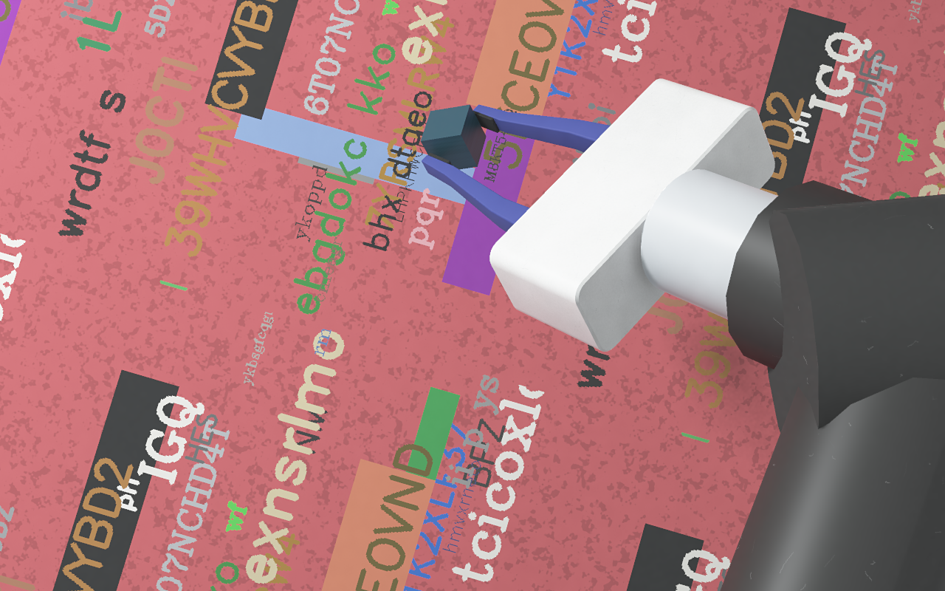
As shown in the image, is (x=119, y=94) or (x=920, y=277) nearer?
(x=920, y=277)

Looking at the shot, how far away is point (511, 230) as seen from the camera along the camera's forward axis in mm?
745

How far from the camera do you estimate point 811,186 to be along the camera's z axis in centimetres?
67.6

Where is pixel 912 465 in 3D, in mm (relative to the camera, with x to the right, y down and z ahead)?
(154, 59, 586)

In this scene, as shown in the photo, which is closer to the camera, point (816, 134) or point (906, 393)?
point (906, 393)

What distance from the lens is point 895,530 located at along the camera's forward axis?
578 millimetres

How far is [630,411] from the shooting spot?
0.987 m

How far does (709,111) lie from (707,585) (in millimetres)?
342

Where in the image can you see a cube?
(455, 136)

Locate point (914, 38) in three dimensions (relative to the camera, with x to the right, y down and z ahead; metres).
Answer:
(0.267, -0.155, 1.009)

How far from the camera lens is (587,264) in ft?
2.333

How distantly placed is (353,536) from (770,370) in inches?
14.46

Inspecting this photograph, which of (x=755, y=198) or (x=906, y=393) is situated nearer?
(x=906, y=393)

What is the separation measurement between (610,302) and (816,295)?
139 mm

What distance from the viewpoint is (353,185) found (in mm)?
1001

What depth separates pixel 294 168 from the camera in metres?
1.002

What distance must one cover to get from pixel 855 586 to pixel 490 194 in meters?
0.293

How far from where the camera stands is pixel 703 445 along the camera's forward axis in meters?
0.985
